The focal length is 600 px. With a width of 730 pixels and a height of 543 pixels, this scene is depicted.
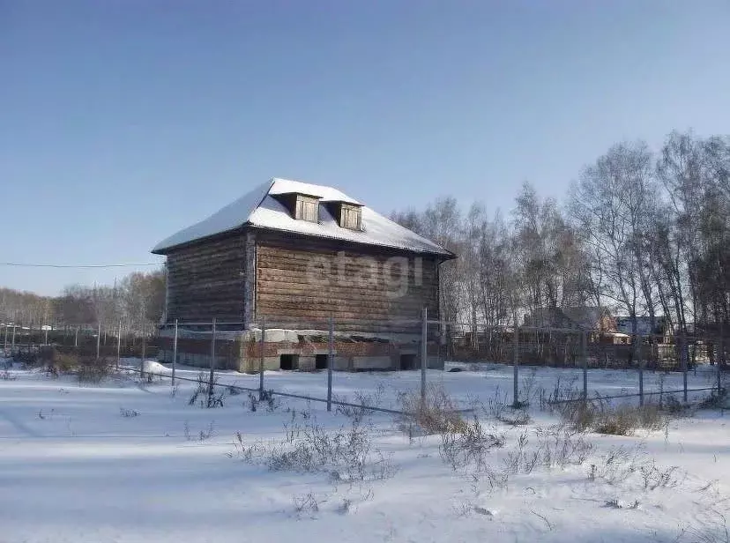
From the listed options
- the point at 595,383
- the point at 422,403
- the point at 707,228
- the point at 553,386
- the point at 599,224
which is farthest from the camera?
the point at 599,224

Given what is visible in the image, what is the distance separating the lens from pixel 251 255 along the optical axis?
21.1 metres

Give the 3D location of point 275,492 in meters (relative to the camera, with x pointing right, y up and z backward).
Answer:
(-0.81, -2.00, -5.46)

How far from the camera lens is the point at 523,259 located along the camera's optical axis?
40.4 m

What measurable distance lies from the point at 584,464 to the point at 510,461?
78 centimetres

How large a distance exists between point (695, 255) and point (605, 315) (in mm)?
7245

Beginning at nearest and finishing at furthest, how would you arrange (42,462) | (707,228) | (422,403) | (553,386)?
(42,462)
(422,403)
(553,386)
(707,228)

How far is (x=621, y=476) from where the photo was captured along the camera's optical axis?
5754mm

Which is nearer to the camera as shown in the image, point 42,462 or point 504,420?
point 42,462

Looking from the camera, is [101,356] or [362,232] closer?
[101,356]

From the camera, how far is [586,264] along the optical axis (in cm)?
3438

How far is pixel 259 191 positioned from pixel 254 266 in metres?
5.14

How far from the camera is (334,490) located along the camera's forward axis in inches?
215

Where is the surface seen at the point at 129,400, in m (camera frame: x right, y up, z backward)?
(-4.76, -2.61, -12.17)

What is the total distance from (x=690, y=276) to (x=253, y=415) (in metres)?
27.5

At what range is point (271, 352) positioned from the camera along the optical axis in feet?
69.1

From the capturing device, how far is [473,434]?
24.0 ft

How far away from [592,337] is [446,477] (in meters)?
33.0

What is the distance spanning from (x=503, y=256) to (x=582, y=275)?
780 cm

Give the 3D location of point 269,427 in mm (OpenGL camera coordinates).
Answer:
(-1457, -2383, -9188)

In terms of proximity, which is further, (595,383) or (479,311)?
(479,311)

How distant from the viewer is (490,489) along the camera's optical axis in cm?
534

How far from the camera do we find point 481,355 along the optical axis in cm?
3538
